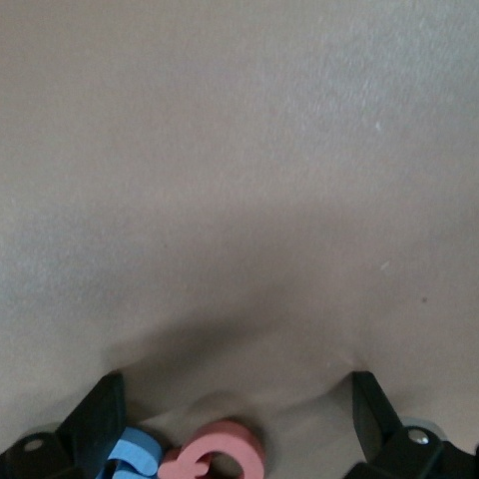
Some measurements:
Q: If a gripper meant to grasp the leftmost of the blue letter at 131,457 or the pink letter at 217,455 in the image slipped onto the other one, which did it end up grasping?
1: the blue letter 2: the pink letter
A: 2
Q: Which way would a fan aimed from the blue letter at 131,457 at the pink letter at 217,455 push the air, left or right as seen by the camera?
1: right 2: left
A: 1
